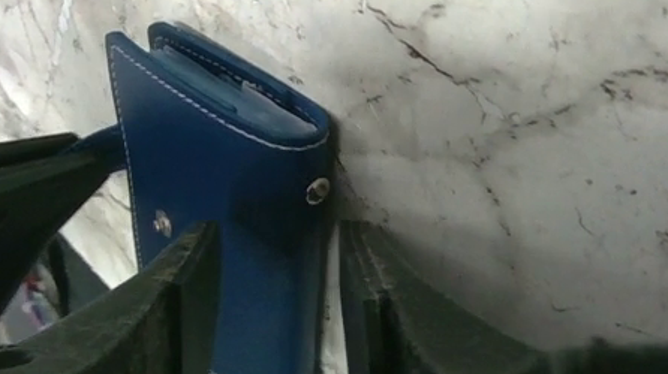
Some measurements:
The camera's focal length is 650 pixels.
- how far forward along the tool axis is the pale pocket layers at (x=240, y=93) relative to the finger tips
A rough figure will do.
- 0.03 meters
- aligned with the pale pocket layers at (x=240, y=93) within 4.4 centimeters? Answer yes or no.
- yes
